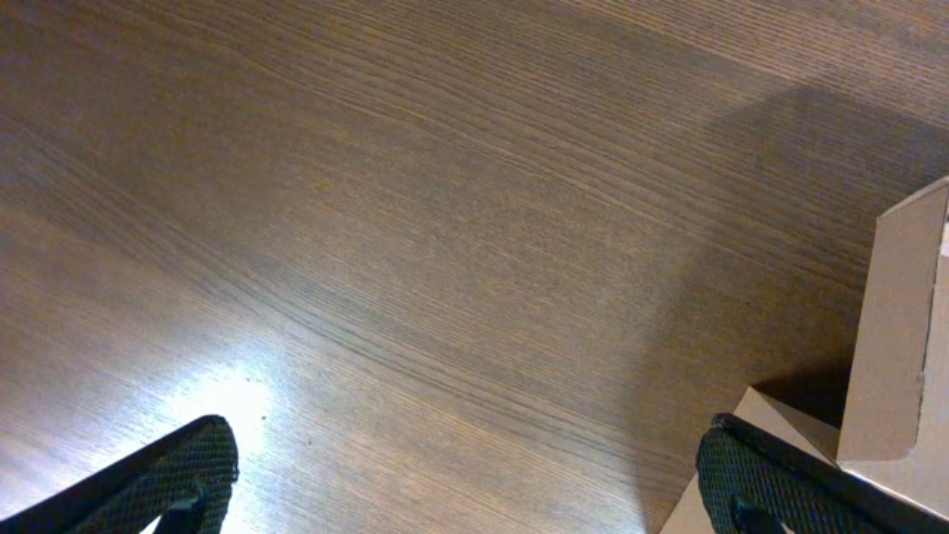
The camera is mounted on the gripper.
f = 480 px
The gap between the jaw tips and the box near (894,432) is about eight inches.
